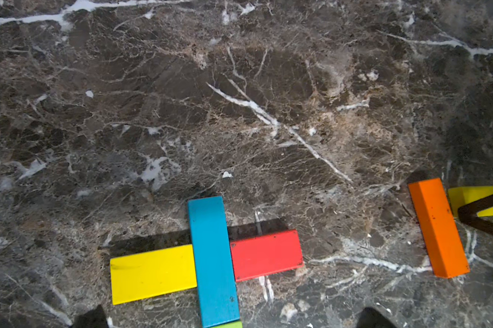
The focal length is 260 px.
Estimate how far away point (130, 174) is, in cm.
21.4
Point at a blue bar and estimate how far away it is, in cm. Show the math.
Pixel: (216, 293)
Edges: (195, 264), (231, 259)
Apparent size = sqrt((231 - 195)^2 + (264 - 259)^2) = 36 px
Physical size: about 2.8 cm
Distance from the camera = focal length * physical size / apparent size = 260 * 2.8 / 36 = 20.2 cm
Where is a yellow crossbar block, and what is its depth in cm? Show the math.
Pixel: (158, 272)
Edges: (111, 282), (194, 266)
Apparent size = sqrt((194 - 111)^2 + (282 - 266)^2) = 85 px
Physical size: about 5.9 cm
Distance from the camera = focal length * physical size / apparent size = 260 * 5.9 / 85 = 18.0 cm
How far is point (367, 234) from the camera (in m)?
0.249
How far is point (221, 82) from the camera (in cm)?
25.1
